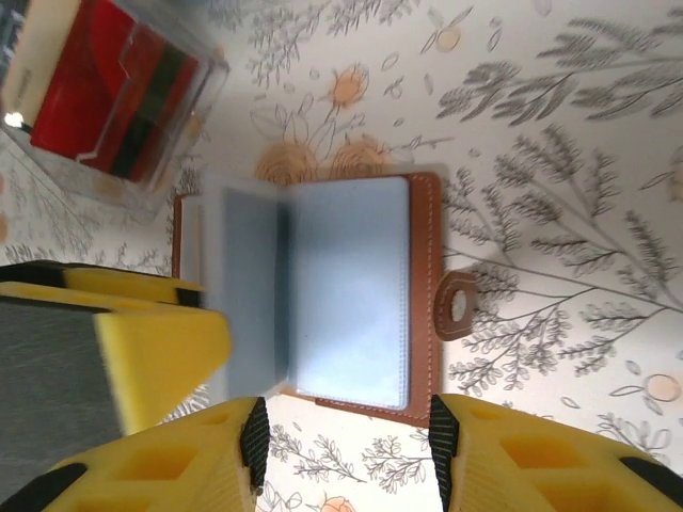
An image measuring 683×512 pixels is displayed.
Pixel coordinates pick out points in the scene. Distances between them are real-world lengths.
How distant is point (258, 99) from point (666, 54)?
6.78 inches

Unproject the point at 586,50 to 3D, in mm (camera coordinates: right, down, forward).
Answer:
(85, -72, 144)

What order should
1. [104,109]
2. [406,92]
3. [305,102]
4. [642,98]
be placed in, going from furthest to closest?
[104,109] > [305,102] > [406,92] > [642,98]

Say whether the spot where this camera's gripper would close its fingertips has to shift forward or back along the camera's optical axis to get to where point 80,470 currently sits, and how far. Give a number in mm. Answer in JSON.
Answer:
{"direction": "back", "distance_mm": 32}

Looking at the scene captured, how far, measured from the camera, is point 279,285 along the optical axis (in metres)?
0.183

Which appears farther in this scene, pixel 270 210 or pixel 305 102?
pixel 305 102

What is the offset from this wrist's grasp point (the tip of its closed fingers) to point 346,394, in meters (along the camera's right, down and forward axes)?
(0.000, 0.024, 0.087)

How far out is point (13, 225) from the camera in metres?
0.356

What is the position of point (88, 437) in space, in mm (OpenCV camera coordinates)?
(-64, 45, 102)

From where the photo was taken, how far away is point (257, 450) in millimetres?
85

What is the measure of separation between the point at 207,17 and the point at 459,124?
166 mm

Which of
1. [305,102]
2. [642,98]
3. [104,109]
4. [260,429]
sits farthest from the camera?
[104,109]

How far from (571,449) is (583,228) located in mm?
101

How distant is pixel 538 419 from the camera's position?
2.97 inches

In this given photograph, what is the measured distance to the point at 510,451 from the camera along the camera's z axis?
70 mm

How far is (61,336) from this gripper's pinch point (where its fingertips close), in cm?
7.1

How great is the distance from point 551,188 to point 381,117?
7.6 centimetres

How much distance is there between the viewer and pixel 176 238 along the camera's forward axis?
247mm

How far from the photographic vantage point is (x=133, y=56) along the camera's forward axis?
0.217m

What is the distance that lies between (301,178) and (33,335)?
0.433ft

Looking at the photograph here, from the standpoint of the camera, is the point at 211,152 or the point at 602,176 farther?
the point at 211,152

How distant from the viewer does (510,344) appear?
0.515 feet

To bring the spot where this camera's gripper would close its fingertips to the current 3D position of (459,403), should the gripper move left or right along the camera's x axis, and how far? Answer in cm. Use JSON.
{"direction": "right", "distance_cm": 2.2}

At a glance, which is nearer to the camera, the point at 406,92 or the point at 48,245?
the point at 406,92

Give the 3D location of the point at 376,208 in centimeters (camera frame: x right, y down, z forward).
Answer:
(1.3, -1.9, 17.3)

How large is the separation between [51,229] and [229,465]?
0.338 metres

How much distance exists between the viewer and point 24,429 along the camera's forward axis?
0.099 meters
